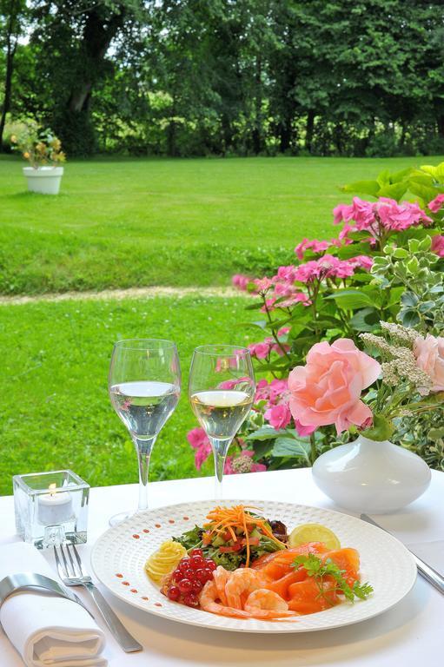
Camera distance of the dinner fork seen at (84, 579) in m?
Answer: 1.24
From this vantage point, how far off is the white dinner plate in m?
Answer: 1.35
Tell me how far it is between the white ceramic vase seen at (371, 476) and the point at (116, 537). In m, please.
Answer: 0.31
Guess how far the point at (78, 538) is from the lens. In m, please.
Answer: 1.33
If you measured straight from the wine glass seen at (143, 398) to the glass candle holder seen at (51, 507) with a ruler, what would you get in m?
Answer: 0.15
